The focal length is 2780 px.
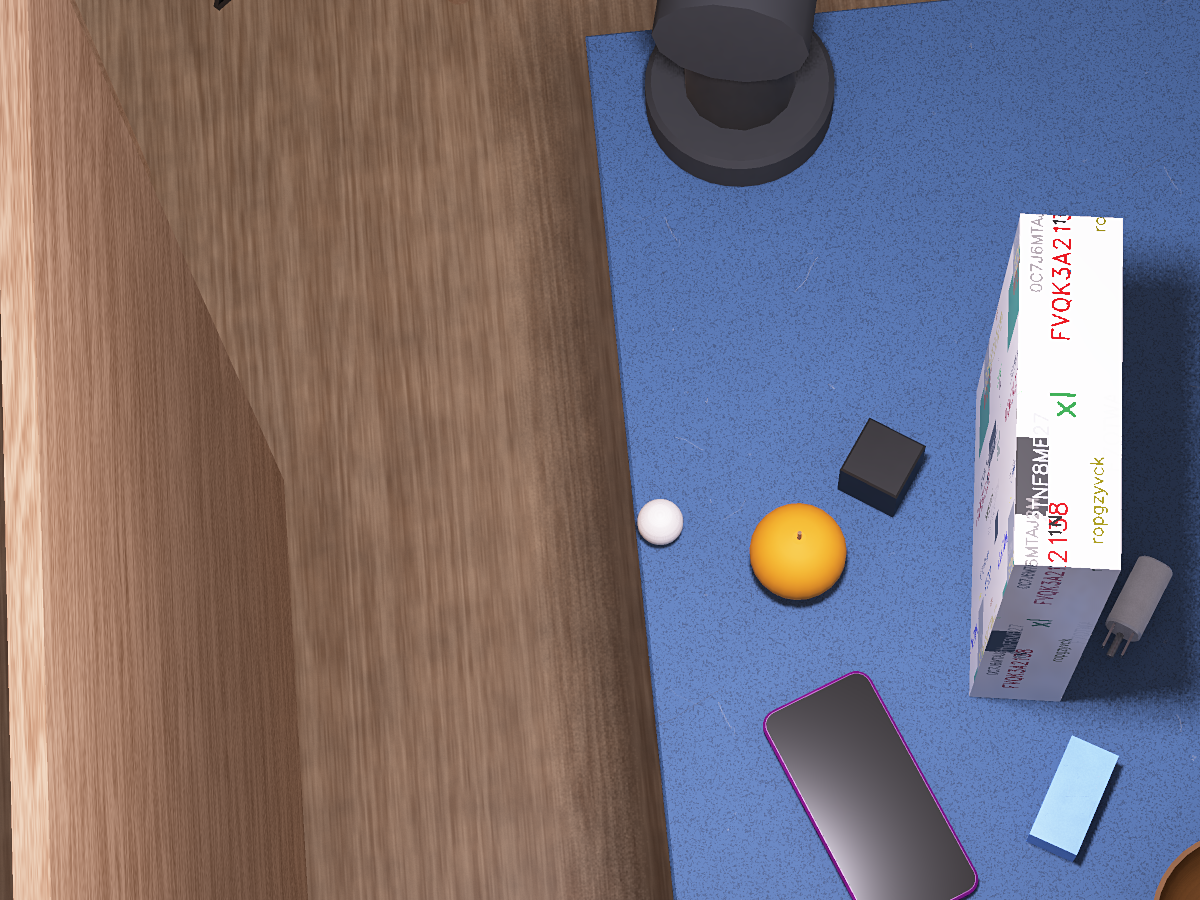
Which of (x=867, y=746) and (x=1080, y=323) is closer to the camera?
(x=1080, y=323)

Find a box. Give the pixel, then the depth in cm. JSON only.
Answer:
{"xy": [1048, 458], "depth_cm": 148.0}

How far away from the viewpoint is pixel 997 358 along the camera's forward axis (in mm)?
1636

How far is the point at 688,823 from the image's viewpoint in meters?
1.701

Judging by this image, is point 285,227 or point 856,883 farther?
point 285,227

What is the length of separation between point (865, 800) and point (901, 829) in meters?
0.028

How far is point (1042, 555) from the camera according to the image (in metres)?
1.462

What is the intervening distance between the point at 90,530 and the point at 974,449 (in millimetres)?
557

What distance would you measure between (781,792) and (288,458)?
1097 millimetres

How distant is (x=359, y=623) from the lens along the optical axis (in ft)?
8.670

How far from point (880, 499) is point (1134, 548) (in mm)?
163

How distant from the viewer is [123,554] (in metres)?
1.792

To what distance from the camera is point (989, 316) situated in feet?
5.925

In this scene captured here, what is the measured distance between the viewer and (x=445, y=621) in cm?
264.0

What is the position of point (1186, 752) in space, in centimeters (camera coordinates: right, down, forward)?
(35.9, 18.5, 170.4)

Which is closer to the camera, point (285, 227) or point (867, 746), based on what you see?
point (867, 746)

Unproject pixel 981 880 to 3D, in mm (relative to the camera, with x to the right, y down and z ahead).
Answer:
(231, 260, 1683)

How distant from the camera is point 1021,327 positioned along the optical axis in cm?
150.6

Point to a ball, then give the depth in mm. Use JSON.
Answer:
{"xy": [660, 521], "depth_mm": 1737}
